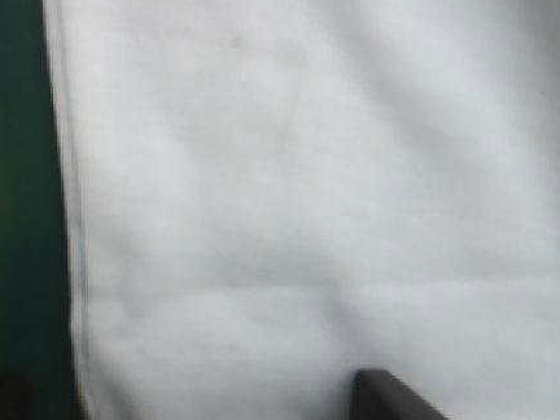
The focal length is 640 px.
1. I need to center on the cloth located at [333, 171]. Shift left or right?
right
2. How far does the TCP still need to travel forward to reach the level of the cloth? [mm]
8 mm
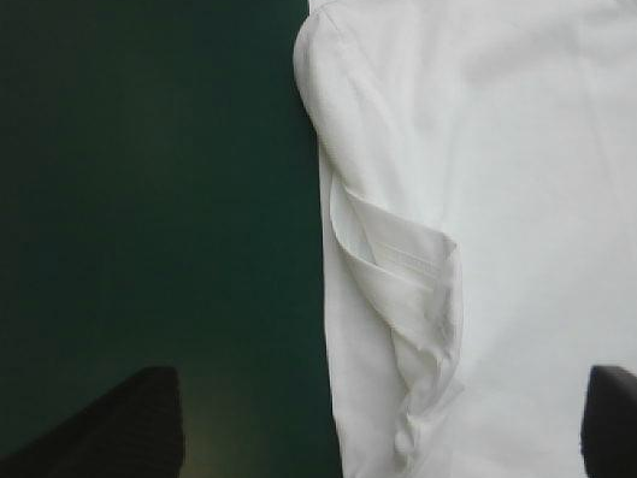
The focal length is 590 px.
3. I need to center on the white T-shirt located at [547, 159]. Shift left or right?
right
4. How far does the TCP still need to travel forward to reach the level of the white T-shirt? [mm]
210 mm
